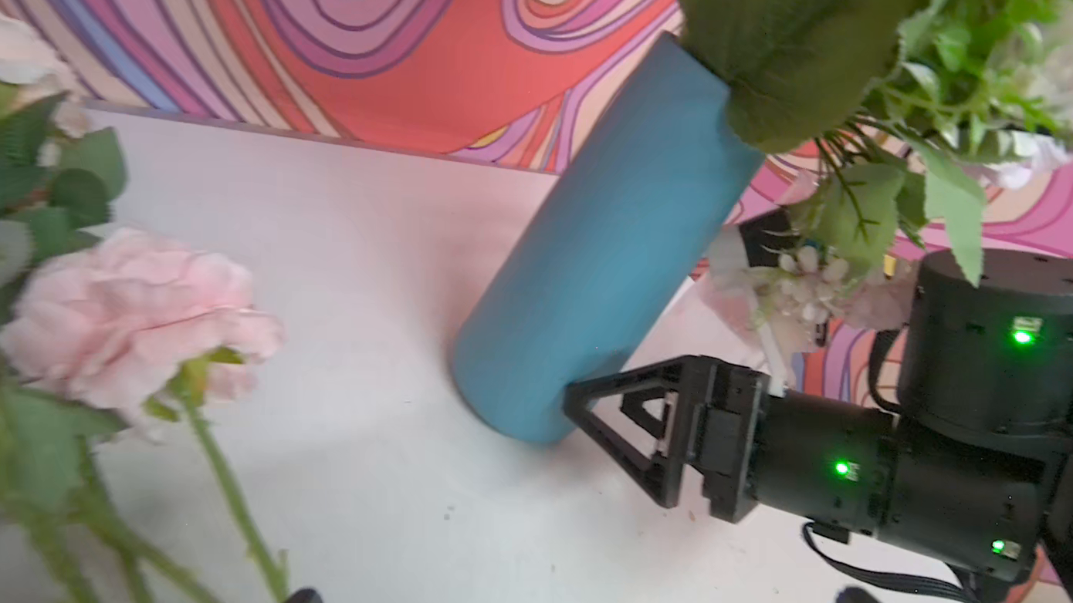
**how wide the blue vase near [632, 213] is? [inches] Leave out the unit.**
3.1

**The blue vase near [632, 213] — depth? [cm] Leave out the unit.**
23.9

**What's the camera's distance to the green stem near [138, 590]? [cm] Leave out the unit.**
17.1

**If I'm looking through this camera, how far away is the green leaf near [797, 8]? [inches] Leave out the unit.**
6.8

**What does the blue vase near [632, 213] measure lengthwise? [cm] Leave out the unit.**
20.7

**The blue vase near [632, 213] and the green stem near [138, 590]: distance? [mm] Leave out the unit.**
226

